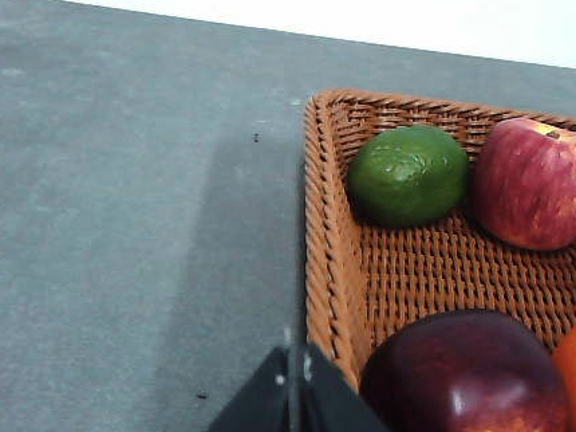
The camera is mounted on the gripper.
which farther the dark red fruit near [468, 396] vs the red-yellow apple near [539, 180] ... The red-yellow apple
true distance the red-yellow apple near [539, 180] to the dark red fruit near [468, 396] ... 17.1 cm
depth to the spot at [517, 83] ... 65.6 cm
camera range gap the spot at [102, 42] over the spot at [119, 87] ... 9.3 cm
